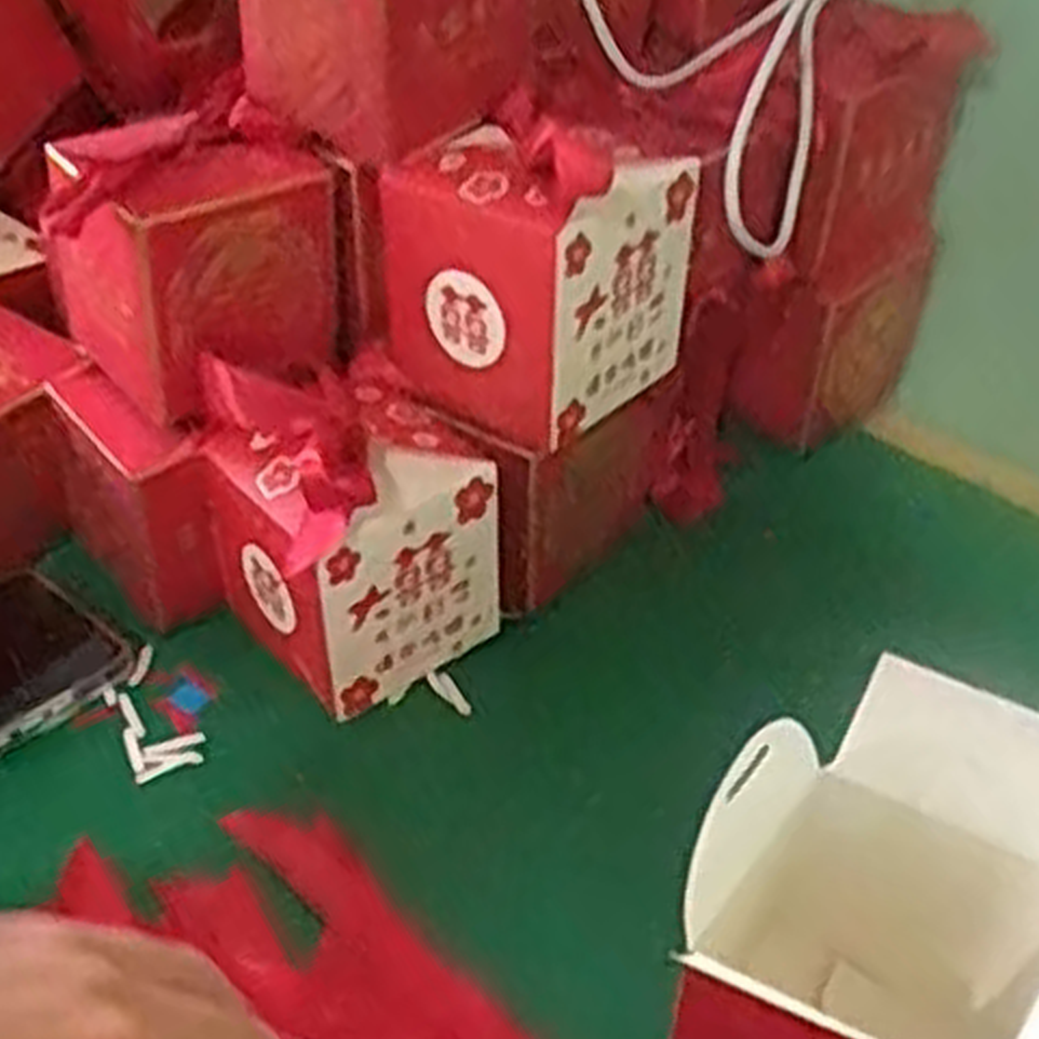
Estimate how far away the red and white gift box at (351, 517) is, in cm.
53.4
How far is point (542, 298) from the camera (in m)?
0.471
